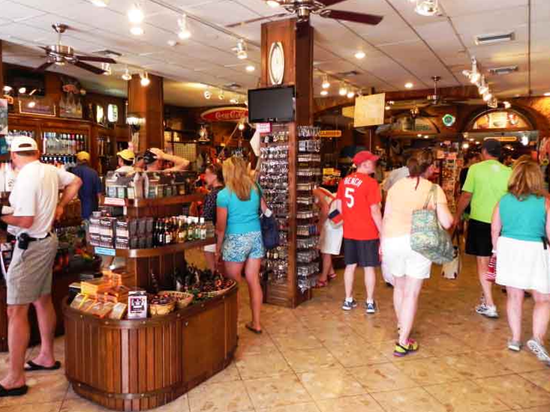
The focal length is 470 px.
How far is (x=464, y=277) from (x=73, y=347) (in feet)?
17.1

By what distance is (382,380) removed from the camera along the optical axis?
11.3ft

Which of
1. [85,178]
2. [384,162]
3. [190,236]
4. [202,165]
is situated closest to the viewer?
[190,236]

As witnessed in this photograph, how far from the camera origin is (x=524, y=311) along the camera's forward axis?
505cm

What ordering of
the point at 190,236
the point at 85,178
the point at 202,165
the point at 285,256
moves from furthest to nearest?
the point at 202,165 > the point at 85,178 > the point at 285,256 > the point at 190,236

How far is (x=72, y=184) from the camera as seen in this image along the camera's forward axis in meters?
3.66

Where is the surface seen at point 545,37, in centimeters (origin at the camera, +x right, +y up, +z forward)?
(354, 221, 607)

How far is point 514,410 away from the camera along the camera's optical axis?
119 inches

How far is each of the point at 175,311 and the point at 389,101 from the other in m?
9.26

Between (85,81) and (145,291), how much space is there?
817 cm

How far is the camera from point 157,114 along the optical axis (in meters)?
9.34

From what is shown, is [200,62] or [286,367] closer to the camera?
[286,367]

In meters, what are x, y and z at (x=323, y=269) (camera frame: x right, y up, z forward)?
(0.64, -0.83, 6.10)

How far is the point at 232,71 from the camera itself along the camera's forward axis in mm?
8574

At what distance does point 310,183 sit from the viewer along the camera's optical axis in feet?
17.3

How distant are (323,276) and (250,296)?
203 cm

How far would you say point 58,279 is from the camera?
4121 millimetres

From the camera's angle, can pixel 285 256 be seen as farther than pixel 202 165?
No

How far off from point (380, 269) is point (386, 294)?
1.47 m

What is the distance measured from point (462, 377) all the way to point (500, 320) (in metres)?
1.53

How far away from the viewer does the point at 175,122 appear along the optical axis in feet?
46.0

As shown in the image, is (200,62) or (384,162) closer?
(200,62)

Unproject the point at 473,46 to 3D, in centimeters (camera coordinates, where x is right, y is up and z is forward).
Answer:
(280, 225, 655)
